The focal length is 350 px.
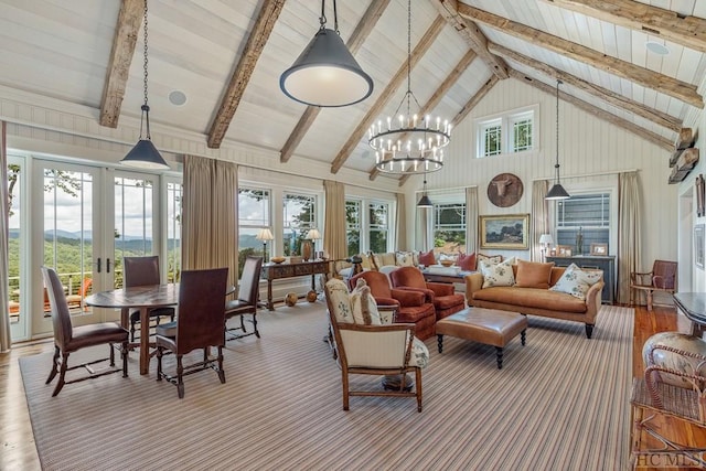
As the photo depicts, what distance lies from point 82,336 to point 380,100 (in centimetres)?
621

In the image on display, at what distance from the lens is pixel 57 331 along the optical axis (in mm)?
3199

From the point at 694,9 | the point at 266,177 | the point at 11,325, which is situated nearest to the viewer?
the point at 694,9

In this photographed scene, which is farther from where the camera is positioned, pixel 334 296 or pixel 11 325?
pixel 11 325

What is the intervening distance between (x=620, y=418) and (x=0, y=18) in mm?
6757

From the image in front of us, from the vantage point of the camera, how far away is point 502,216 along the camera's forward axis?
868 centimetres

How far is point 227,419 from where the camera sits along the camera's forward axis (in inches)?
106

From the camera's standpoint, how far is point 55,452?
2287mm

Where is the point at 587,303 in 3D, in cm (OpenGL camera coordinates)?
(310, -90, -468)

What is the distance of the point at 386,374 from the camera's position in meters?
2.84

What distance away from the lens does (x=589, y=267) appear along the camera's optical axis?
7.02 meters

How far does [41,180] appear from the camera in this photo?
4.72 metres

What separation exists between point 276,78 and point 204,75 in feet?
3.76

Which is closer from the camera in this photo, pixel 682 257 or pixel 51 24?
pixel 51 24

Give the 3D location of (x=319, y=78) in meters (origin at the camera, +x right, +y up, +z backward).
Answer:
(-0.19, 0.88, -1.98)

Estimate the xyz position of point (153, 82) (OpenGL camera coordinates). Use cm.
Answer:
(-274, 211, -486)

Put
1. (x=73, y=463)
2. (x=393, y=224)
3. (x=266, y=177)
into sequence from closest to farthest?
(x=73, y=463) → (x=266, y=177) → (x=393, y=224)

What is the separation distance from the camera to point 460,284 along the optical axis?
8.08 meters

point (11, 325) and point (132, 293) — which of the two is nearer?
point (132, 293)

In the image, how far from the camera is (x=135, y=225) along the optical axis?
18.3 feet

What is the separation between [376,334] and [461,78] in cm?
735

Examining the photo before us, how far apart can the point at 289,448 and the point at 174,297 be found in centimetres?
202

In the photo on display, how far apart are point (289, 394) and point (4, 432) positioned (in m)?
2.01
